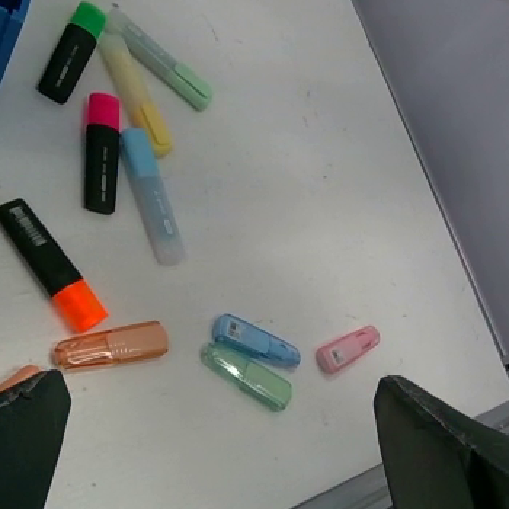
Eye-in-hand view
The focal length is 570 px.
Would the left-right distance between the peach marker at pixel 108,346 and the green marker at pixel 246,377 start shrinking if the peach marker at pixel 108,346 rolled toward the right of the picture? Answer: Yes.
A box must be placed so both the blue marker at pixel 253,341 and the peach marker at pixel 108,346 are to its right in the image. Which one should it sit just beside, the peach marker at pixel 108,346 or the blue marker at pixel 253,341? Answer: The peach marker.
If this photo were rotated 90 degrees counterclockwise, would the blue marker at pixel 253,341 be above or below the orange-capped marker at pixel 50,266? Answer: Above.
Trimming the image upward from its lower edge, which of the orange-capped marker at pixel 50,266 or the green marker at pixel 246,377 is the last to be trimmed off? Answer: The orange-capped marker.
To check whether a tray fits between them, you run a ruler from the green marker at pixel 246,377 toward the pink marker at pixel 348,346. Which way in the picture does it point, right or left? Answer: Right.
